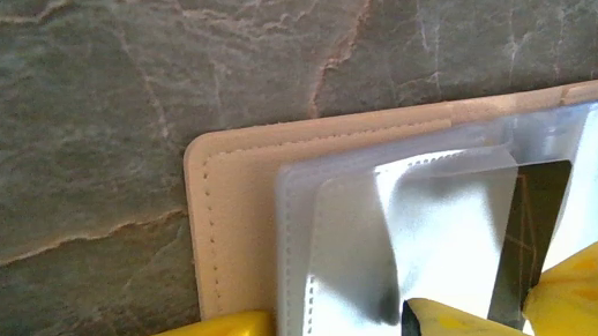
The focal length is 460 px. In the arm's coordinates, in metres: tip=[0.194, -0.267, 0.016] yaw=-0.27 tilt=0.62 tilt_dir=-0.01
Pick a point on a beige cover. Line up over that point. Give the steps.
Beige cover: pixel (220, 212)
Going straight down, the gripper lands at: (325, 319)
Gap right in the picture ~ -0.019 m
Gap up in the picture ~ 0.027 m
Picture right, in the arm's axes = (cos(yaw), sin(yaw)) = (cos(-0.27), sin(-0.27)) = (0.964, -0.267)
Picture up, in the arm's axes = (-sin(yaw), cos(yaw)) = (0.267, 0.964)
Move = gap right * picture right + gap up * picture up = -0.019 * (0.964, -0.267) + 0.027 * (0.267, 0.964) = (-0.011, 0.031) m
Goal = tip + move = (0.194, -0.267) + (-0.011, 0.031) = (0.183, -0.236) m
Length of the move = sqrt((-0.011)**2 + 0.031**2) = 0.033 m
Lined up before the move (within 0.02 m)? 0.033 >= 0.02, so no
